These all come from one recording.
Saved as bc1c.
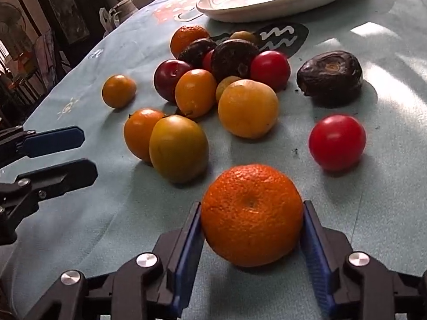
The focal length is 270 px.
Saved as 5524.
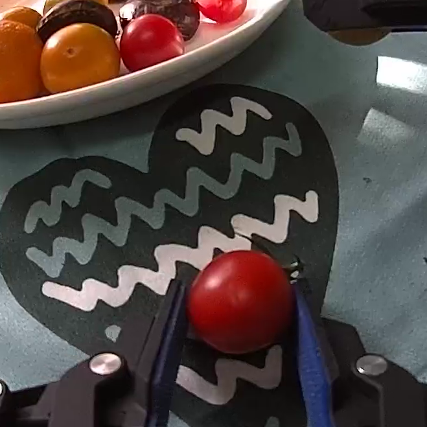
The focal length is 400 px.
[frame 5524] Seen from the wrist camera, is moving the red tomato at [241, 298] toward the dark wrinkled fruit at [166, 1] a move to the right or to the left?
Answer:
left
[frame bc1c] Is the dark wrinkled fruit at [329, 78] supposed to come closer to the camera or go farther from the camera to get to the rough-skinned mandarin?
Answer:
closer
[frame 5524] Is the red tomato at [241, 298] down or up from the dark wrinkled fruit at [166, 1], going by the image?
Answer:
down
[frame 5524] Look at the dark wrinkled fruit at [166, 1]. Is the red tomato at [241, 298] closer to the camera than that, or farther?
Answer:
closer
